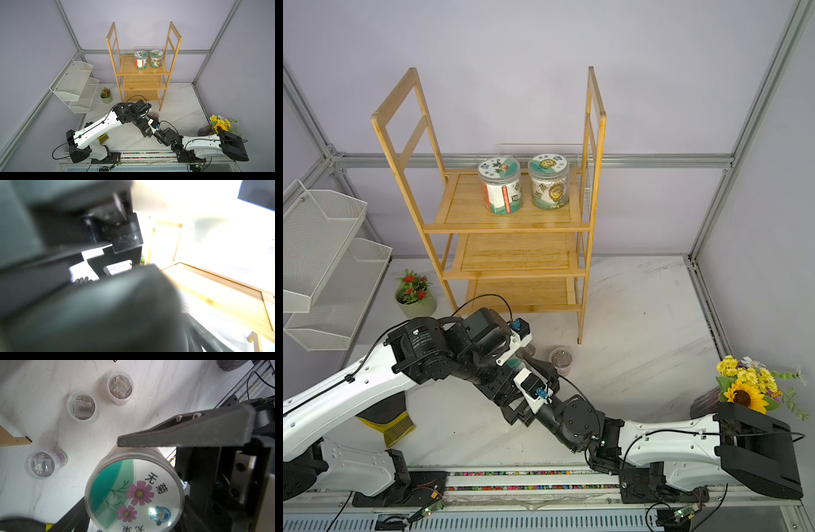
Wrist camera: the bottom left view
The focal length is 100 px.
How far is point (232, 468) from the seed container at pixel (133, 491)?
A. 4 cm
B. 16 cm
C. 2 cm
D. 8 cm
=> D
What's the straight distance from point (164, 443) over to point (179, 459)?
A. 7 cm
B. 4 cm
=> A
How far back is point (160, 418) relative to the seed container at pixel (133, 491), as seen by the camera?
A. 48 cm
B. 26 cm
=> B
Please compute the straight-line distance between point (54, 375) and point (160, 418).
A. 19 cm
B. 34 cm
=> B
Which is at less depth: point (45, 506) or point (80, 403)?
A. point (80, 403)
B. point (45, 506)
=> A
